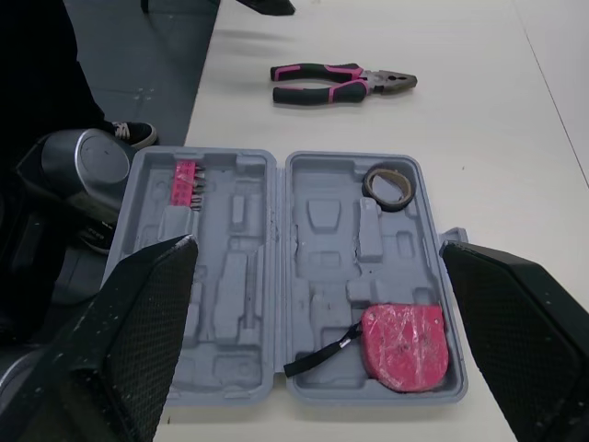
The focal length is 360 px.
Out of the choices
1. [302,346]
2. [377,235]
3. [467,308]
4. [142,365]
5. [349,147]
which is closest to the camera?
[142,365]

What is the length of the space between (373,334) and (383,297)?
31mm

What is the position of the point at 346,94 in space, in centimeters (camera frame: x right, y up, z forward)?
(5.0, 13.0, 35.6)

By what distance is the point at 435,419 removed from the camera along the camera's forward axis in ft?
0.793

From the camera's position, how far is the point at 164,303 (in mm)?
75

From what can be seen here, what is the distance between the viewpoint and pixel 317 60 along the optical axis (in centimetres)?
39.2

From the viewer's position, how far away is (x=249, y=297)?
0.255 metres

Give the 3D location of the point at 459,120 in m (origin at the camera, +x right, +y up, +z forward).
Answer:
(0.169, 0.109, 0.368)

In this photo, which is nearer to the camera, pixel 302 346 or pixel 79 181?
pixel 302 346

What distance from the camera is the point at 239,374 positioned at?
9.18 inches

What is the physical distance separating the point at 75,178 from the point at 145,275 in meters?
0.345

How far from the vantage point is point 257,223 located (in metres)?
0.287

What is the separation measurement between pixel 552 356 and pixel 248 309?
0.209 m

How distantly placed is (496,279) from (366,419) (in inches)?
7.90

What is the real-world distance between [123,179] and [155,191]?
0.371 feet

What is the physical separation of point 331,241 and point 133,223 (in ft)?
0.501

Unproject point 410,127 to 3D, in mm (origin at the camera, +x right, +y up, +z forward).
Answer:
(115, 98, 357)

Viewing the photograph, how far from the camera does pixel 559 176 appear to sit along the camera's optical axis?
0.350 m

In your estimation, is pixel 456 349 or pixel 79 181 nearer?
pixel 456 349

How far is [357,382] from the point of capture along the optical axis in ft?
0.798

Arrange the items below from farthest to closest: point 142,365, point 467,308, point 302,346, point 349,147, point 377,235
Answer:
point 349,147
point 377,235
point 302,346
point 467,308
point 142,365

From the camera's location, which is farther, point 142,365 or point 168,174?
point 168,174

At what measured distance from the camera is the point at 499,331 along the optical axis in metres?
0.075
